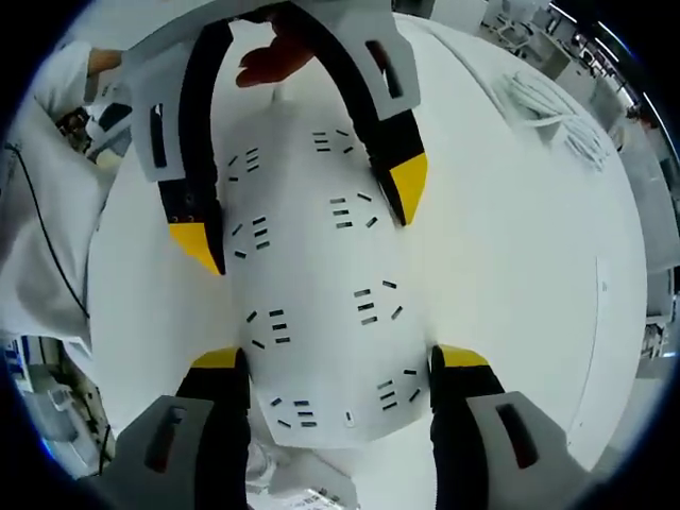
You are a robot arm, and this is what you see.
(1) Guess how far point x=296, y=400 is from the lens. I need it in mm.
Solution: Roughly 89 millimetres from the viewpoint.
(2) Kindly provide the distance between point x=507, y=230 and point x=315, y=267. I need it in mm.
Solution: Looks like 143 millimetres.
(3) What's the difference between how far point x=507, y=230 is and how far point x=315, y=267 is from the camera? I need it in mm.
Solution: Looks like 33 millimetres.
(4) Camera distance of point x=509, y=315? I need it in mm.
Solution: Around 122 millimetres.
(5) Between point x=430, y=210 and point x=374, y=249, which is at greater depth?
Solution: Point x=430, y=210, I'd say.
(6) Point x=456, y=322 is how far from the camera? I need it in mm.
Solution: Estimated at 122 millimetres.
